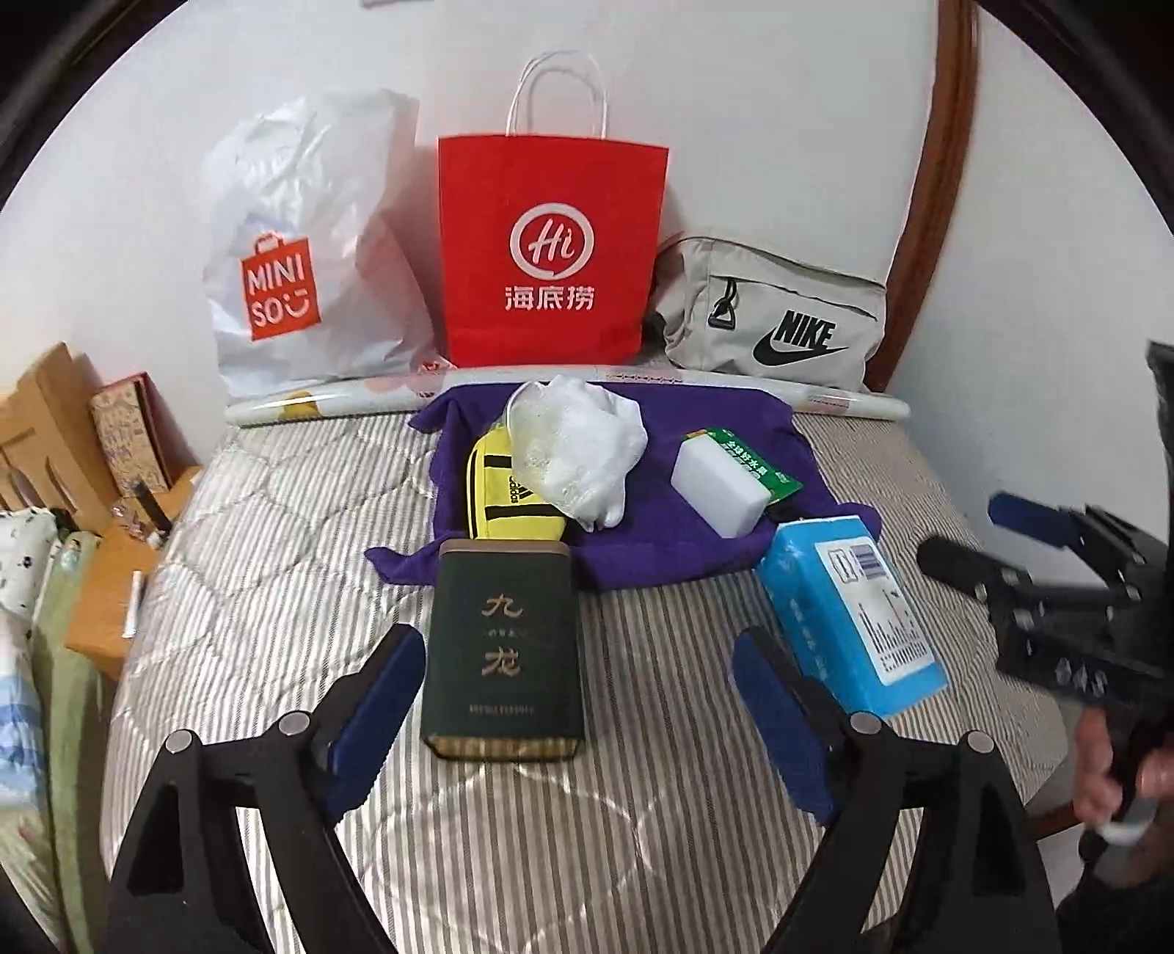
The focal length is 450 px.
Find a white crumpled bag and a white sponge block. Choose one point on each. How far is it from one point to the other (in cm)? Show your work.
White crumpled bag: at (580, 448), depth ≈ 32.1 cm
White sponge block: at (723, 481), depth ≈ 33.4 cm
Gap in the image plane ≈ 11.2 cm
Depth gap = 33.4 - 32.1 = 1.3 cm
Total distance = √(gap in the image plane² + depth gap²) = √(11.2² + 1.3²) = 11.3 cm
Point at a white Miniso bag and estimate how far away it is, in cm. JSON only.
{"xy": [309, 265], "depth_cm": 31.1}
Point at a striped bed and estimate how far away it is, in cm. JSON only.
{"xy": [294, 529], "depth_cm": 32.5}
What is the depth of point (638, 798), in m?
0.222
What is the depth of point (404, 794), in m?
0.207
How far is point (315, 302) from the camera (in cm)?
33.4
